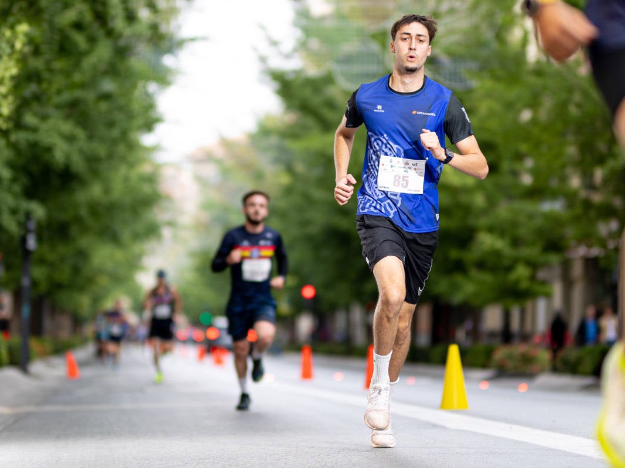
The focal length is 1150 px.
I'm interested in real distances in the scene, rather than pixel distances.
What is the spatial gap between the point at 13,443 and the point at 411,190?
3.69 m

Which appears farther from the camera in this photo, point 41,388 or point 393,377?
point 41,388

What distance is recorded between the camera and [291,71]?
37.3m

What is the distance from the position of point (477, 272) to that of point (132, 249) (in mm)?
14251

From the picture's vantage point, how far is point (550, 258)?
92.2 feet

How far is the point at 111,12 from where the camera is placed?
15639mm

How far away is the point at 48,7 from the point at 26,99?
6.53 feet

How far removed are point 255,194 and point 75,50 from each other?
7.57 meters

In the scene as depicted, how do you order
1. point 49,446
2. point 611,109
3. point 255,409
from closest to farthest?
1. point 611,109
2. point 49,446
3. point 255,409

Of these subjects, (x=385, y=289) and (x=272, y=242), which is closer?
(x=385, y=289)

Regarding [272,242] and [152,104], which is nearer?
[272,242]

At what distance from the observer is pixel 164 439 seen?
27.0 feet

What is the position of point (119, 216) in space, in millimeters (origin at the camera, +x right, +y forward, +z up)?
(-4751, 28245, 440)

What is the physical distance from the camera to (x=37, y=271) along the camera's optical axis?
3097 centimetres

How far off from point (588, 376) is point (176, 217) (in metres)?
16.7

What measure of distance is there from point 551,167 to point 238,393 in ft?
31.5

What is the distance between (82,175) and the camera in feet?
75.3

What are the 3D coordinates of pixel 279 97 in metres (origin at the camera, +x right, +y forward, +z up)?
(-1.09, 38.10, 4.53)

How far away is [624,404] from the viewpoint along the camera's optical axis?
3.70 meters

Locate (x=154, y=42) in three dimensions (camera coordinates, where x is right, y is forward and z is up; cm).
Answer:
(-267, 1940, 324)

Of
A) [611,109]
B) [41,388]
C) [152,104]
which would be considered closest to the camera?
[611,109]

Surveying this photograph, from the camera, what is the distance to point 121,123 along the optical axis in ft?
73.2

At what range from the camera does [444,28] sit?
104 feet
